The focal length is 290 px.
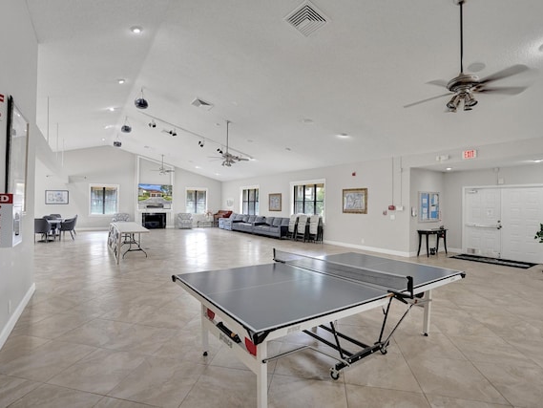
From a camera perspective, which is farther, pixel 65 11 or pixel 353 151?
pixel 353 151

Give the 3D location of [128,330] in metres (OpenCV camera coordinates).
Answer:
(-1.49, 1.30, 2.89)

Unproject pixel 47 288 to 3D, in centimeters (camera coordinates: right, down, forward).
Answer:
(-340, 127, 417)

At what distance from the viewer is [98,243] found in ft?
29.3

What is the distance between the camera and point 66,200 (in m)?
12.2

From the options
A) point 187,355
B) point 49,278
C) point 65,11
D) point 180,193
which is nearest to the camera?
point 187,355

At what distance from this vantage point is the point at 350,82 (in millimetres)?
4539

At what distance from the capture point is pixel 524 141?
556 cm

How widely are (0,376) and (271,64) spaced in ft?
15.2

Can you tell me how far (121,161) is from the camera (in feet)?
44.4

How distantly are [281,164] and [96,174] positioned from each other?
29.1 feet

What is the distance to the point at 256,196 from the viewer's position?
44.7 feet

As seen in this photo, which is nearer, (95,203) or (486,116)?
(486,116)

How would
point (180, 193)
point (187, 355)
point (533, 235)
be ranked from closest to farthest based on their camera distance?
point (187, 355)
point (533, 235)
point (180, 193)

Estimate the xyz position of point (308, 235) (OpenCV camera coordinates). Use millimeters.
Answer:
(1274, 1095, 9992)

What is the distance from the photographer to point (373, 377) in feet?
7.16

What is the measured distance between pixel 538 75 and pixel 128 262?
7.53 meters

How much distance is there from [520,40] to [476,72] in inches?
22.0

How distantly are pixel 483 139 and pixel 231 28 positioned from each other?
5.24 m

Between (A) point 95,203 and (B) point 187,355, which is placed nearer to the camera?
(B) point 187,355

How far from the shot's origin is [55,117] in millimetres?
6892

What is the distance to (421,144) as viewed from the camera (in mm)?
6538

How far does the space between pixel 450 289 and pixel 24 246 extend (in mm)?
6063
